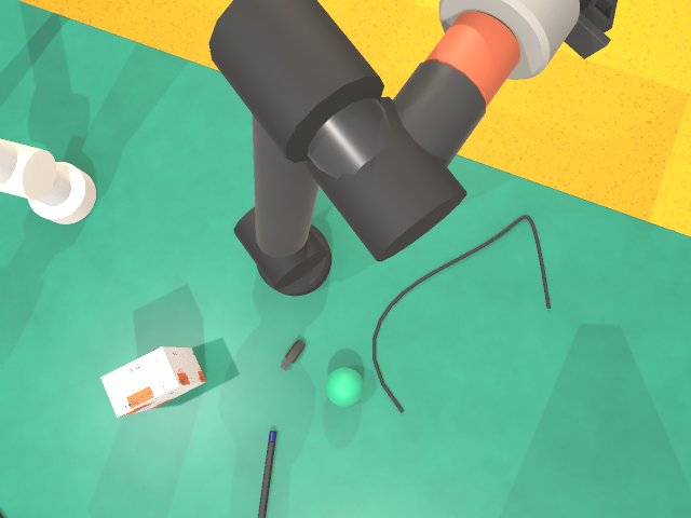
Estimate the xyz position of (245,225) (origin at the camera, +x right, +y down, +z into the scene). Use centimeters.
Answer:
(-9.7, -3.3, 55.8)

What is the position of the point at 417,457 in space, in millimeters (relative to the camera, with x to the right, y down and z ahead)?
(81, 224, 649)

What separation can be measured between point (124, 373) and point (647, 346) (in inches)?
22.57

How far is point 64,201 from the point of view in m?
0.68

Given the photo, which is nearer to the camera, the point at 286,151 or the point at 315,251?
the point at 286,151

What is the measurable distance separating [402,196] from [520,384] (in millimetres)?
428

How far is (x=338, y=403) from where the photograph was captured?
63.1cm

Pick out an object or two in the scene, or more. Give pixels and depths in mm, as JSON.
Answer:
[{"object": "box", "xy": [152, 380], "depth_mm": 582}, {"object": "ball", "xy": [343, 386], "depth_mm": 624}, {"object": "plug", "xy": [293, 354], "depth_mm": 666}]

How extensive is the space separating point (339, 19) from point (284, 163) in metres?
1.34

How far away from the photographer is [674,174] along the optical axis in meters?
1.44

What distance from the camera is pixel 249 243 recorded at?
56.2 centimetres

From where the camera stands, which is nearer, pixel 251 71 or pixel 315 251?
pixel 251 71

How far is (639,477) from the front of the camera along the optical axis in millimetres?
633

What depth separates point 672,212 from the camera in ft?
4.69

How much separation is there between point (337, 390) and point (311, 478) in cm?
11.3

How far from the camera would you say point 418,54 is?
153.4cm

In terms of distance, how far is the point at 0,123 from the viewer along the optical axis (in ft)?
2.44

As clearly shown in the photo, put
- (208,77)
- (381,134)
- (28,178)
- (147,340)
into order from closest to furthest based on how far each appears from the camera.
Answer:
(381,134), (28,178), (147,340), (208,77)
